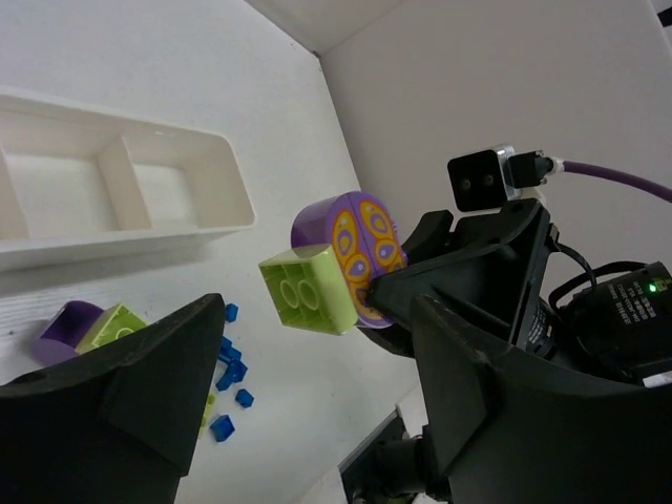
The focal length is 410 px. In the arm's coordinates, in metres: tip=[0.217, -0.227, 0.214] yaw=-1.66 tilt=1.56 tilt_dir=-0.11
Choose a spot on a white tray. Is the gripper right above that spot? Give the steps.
White tray: at (99, 183)
Where the gripper would land: (42, 408)
Gap right in the picture ≈ -0.030 m (measured parallel to the ground, though from here the point appears right of the landing spot)
Gap up in the picture ≈ 0.168 m
Picture right, in the arm's axes = (cos(yaw), sin(yaw)) = (cos(-1.66), sin(-1.66)) = (-0.089, -0.996)
Picture up, in the arm's axes = (-sin(yaw), cos(yaw)) = (0.996, -0.089)
Move = gap right * picture right + gap up * picture up = -0.030 * (-0.089, -0.996) + 0.168 * (0.996, -0.089) = (0.170, 0.015) m
Target = tip + move = (0.217, -0.227) + (0.170, 0.015) = (0.387, -0.212) m
Length of the move = sqrt(0.170^2 + 0.015^2) = 0.171 m
Lined up (within 0.02 m)? 0.171 >= 0.02, so no
